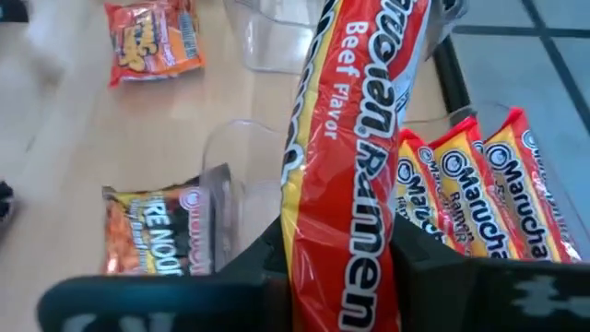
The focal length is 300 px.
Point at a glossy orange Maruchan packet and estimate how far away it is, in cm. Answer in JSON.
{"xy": [152, 30], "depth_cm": 34.4}
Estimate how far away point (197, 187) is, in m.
0.28
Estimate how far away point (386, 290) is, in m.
0.07
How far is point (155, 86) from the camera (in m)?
0.36
